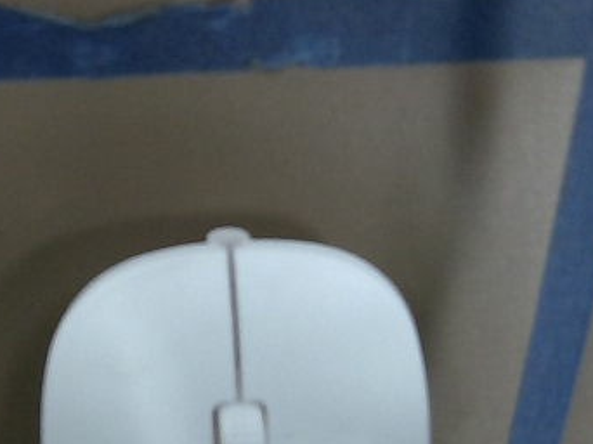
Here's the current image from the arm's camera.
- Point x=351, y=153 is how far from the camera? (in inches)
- about 4.6 in
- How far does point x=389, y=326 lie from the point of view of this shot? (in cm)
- about 11.8 cm
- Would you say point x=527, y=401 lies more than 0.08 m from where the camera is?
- yes
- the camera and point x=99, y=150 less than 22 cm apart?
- yes
